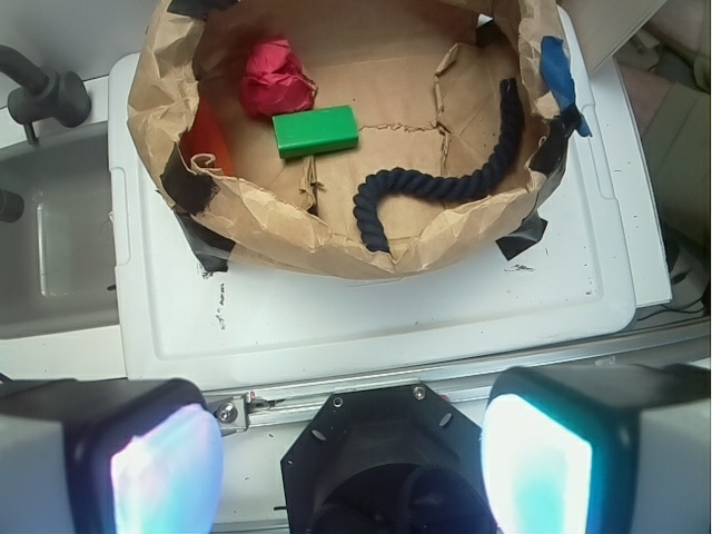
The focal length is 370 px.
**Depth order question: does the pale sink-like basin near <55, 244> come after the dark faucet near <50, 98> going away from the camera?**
Yes

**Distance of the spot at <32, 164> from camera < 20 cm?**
No

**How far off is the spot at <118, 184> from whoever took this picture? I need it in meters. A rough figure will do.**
It's roughly 0.31 m from the lens.

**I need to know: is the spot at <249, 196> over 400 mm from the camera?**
No

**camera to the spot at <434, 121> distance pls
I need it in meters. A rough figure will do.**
Around 0.29 m.

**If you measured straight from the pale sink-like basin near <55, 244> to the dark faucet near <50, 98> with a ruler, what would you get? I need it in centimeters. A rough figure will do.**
The distance is about 15 cm.

